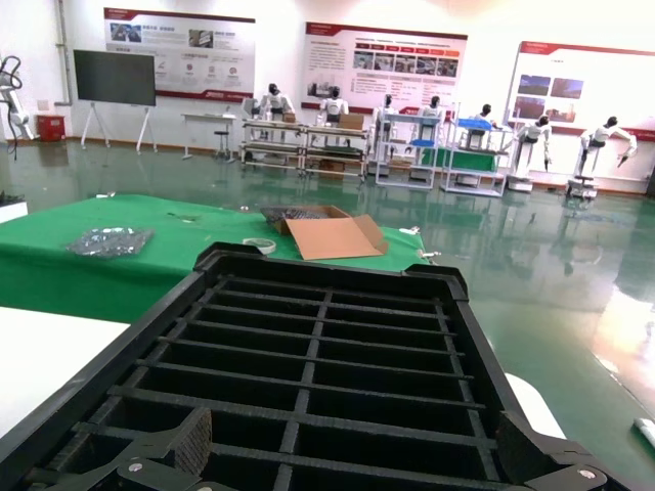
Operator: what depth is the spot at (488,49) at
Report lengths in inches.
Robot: 230.4 in
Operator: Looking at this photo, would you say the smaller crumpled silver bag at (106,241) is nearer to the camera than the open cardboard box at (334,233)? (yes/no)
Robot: yes
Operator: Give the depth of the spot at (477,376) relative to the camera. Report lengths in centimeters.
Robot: 35.4 cm
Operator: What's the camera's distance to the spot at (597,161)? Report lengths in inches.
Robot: 233.3 in
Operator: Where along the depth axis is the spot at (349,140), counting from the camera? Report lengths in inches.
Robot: 235.0 in
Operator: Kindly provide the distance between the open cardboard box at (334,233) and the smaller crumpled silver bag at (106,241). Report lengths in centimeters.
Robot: 50.8 cm
